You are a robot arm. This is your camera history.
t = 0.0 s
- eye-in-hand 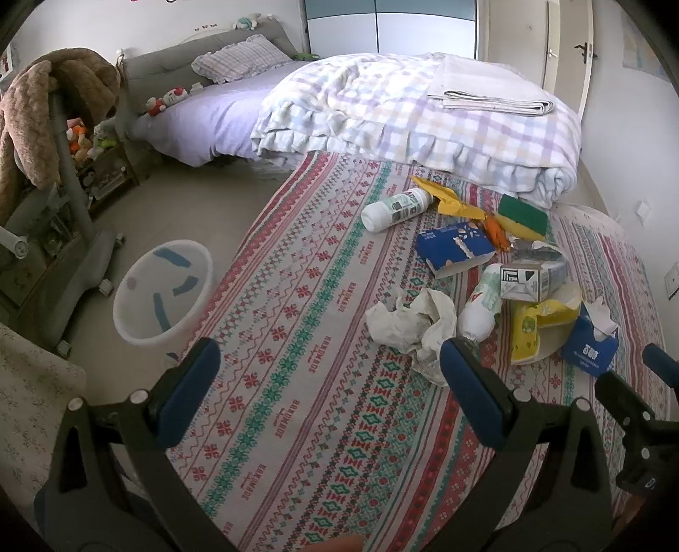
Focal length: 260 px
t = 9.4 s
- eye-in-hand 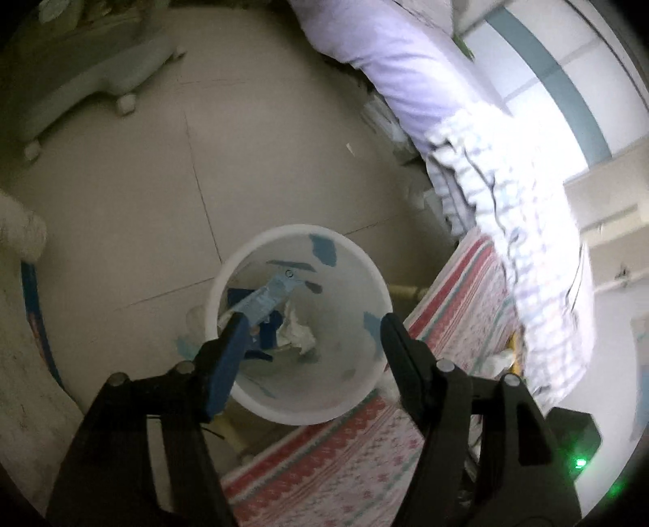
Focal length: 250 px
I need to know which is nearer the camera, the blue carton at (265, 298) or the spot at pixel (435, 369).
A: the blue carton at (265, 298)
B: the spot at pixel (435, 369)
B
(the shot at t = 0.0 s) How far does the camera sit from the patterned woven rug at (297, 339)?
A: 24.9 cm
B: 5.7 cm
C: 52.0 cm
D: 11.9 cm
A
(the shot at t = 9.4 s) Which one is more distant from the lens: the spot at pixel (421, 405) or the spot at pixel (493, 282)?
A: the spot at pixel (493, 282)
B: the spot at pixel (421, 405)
A
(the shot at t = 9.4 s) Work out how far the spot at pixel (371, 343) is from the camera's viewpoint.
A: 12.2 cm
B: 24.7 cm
B
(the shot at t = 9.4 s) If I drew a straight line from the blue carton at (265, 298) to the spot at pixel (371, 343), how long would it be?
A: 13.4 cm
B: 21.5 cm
A
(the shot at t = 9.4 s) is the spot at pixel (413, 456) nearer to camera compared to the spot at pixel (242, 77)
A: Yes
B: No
A
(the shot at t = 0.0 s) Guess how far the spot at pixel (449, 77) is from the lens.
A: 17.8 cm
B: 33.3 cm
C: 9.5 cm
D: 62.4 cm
B
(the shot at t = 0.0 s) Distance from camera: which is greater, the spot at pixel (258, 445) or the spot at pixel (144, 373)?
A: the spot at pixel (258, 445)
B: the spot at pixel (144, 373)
B
